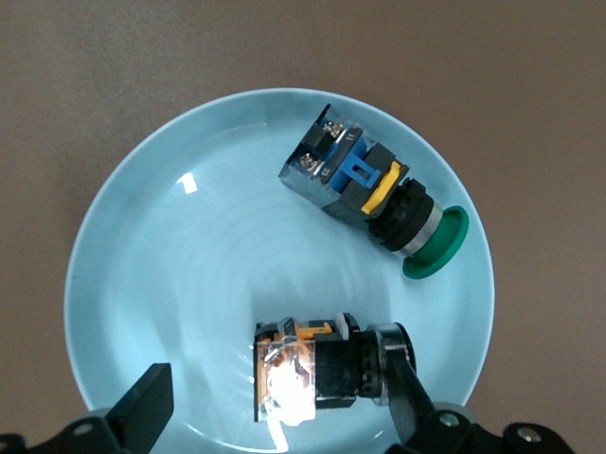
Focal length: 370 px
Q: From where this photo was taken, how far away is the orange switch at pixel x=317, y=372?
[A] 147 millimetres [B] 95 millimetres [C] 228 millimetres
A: [A] 147 millimetres
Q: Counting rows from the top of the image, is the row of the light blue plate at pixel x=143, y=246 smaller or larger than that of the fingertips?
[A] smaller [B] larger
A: [A] smaller
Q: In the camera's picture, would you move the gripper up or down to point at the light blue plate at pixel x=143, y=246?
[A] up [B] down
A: [A] up
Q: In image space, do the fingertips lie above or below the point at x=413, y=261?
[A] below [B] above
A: [A] below
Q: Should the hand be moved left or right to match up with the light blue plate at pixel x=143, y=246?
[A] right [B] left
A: [B] left
